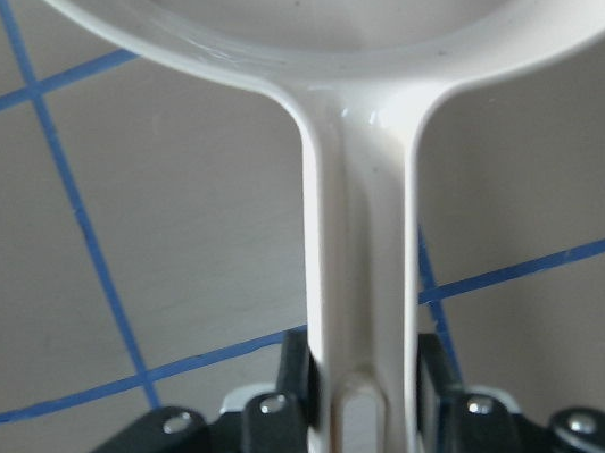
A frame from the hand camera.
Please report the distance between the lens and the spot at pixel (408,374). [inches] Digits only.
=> 5.4
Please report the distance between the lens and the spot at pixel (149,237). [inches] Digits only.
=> 15.1
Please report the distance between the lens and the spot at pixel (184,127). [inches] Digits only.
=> 14.6
